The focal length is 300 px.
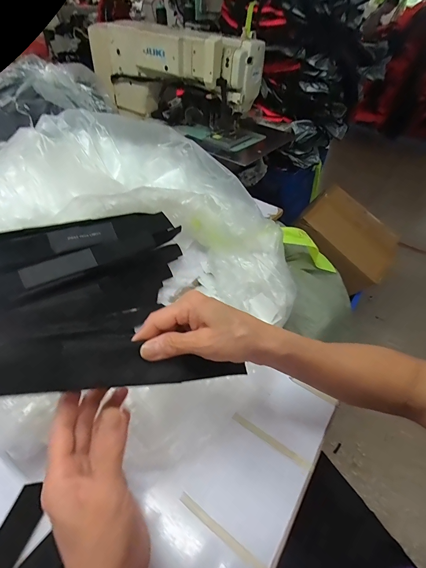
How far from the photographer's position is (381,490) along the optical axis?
1.019 metres

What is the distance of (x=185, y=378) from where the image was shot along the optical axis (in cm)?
29.0

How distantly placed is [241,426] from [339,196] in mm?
1176

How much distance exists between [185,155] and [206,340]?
53.3cm

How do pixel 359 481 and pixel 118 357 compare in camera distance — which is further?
pixel 359 481

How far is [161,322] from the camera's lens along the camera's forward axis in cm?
27.4

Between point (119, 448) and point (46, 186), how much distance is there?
50.2 cm

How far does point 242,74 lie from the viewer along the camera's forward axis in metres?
0.796

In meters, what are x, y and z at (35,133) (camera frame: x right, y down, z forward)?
(-0.315, -0.268, 0.533)

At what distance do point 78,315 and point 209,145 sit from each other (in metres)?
0.675

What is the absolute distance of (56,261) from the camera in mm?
456

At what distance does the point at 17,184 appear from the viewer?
52.3cm

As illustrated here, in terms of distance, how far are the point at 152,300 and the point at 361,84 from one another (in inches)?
65.01

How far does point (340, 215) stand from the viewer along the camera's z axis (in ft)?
4.580

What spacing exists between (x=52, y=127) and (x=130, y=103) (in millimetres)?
597

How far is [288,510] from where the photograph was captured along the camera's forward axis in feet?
1.170

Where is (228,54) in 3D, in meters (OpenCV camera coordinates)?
(0.039, -0.591, 0.771)

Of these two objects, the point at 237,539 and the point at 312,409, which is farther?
the point at 312,409

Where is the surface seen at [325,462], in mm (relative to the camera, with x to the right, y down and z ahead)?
(179, 285, 479)

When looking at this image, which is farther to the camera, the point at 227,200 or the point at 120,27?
the point at 120,27

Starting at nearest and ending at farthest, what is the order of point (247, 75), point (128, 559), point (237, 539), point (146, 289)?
point (128, 559) < point (237, 539) < point (146, 289) < point (247, 75)

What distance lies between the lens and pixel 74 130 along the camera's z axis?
0.597 meters

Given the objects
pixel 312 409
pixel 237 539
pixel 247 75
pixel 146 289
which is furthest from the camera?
pixel 247 75
